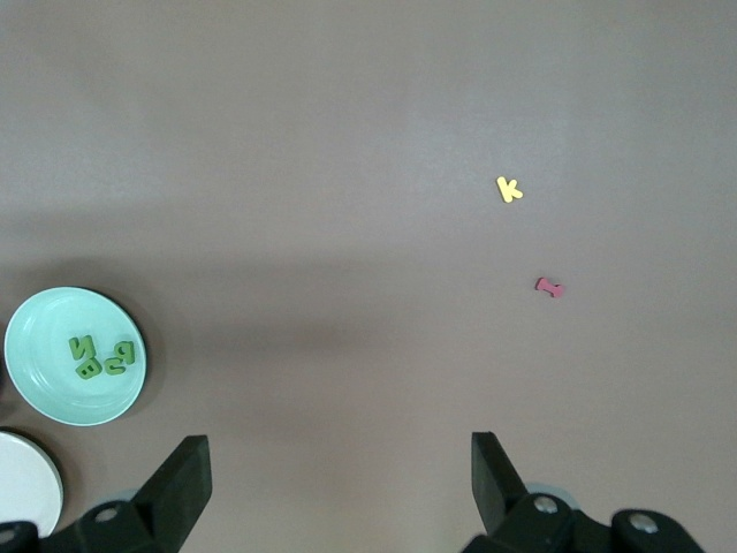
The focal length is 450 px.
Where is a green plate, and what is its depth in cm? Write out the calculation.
Location: (46, 333)
Edge pixels: (22, 303), (128, 409)
Size in pixels = sqrt((128 - 22)**2 + (409 - 303)**2) = 150 px
True size ~ 20.2 cm
Distance = focal length * true size / size in pixels = 450 * 20.2 / 150 = 60.6 cm
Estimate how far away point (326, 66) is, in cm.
54.9
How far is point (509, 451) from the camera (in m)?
0.619
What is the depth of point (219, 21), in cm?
54.7
